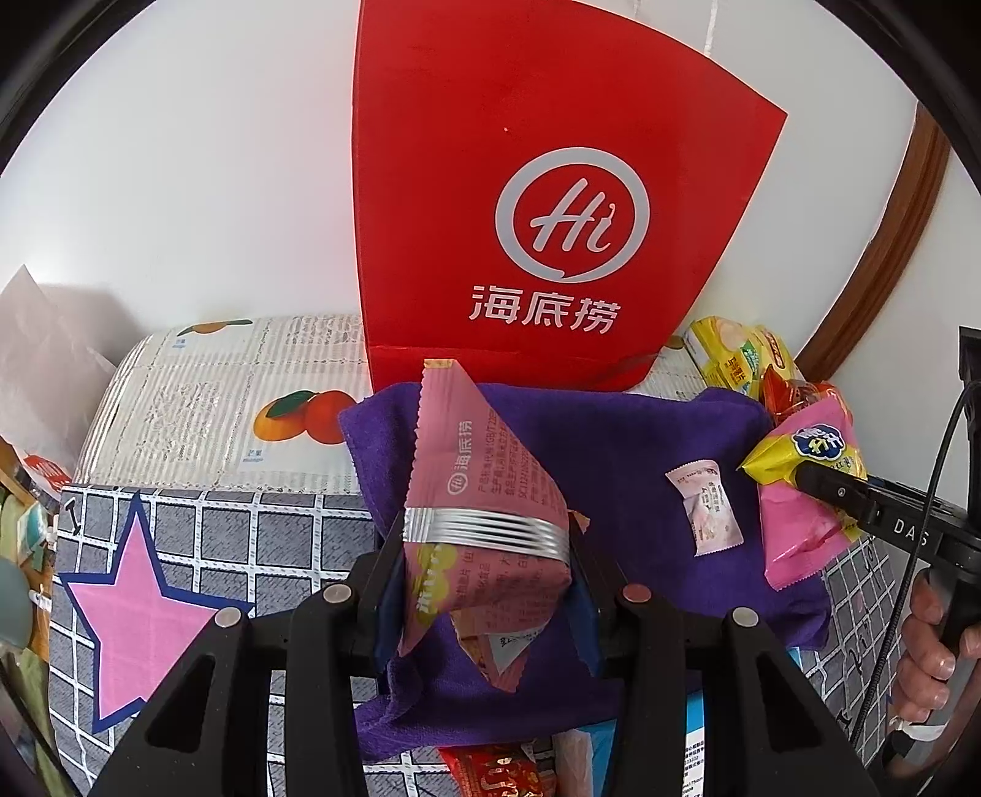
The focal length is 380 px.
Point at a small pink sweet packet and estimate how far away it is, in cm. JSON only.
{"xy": [485, 535], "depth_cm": 8.5}
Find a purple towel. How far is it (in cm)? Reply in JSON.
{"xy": [607, 449], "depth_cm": 26.7}
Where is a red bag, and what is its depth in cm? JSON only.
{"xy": [557, 170], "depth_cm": 14.6}
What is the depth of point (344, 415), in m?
0.225
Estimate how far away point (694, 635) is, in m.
0.065
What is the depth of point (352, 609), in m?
0.071
